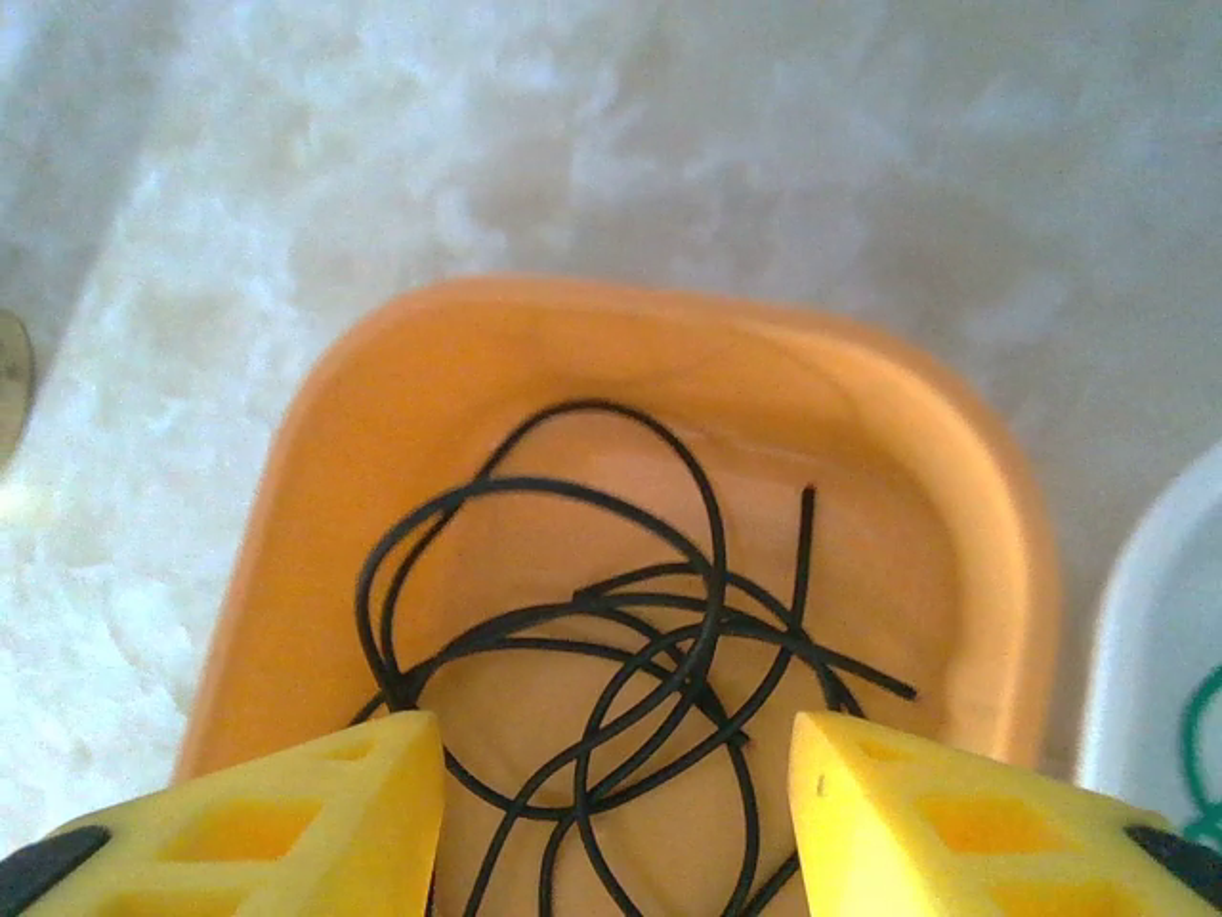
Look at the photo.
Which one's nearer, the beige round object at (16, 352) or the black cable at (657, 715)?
It's the black cable.
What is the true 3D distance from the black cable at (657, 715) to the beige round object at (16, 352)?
They're about 30.3 centimeters apart.
